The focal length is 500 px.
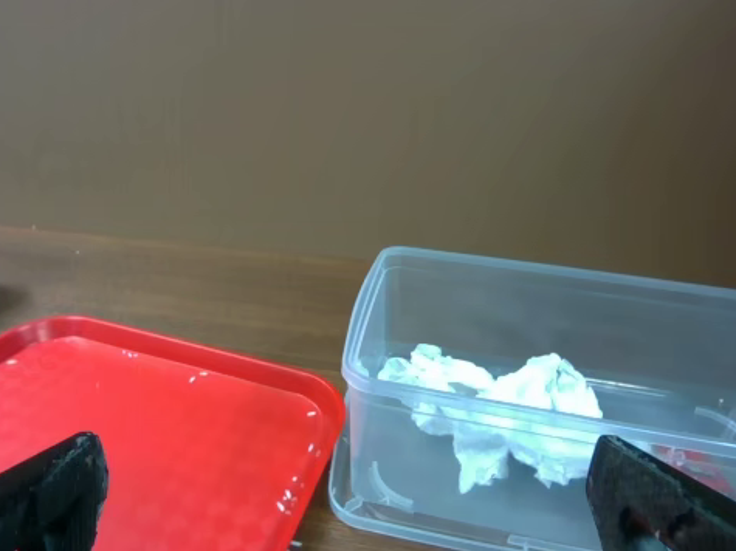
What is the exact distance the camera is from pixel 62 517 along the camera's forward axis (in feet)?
0.260

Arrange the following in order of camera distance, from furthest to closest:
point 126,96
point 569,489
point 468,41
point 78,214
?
point 78,214 → point 126,96 → point 468,41 → point 569,489

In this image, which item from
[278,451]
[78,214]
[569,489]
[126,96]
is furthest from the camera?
[78,214]

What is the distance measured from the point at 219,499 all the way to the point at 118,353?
0.183 meters

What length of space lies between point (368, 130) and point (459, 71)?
11.4 centimetres

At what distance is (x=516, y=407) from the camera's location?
24.3cm

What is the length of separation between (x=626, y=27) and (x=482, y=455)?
437 millimetres

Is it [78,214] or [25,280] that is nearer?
[25,280]

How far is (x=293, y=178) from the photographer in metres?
0.593

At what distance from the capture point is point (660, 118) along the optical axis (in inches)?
20.80

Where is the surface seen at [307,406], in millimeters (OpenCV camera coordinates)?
(-46, 98, 377)

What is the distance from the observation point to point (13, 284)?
51.3 centimetres

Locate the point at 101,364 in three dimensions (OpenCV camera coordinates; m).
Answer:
(-0.219, 0.073, 0.402)

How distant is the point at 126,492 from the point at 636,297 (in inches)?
14.99

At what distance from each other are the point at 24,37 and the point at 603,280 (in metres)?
0.652

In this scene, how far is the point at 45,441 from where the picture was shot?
0.325 meters

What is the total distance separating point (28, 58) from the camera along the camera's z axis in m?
0.557

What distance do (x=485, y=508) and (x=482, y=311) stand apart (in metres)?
0.162

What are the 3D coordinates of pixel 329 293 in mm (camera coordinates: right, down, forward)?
(-43, 19, 547)

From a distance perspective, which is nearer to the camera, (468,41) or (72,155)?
(468,41)

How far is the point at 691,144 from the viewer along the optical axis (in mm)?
537

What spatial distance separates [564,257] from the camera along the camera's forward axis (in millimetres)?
605

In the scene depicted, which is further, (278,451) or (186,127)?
(186,127)
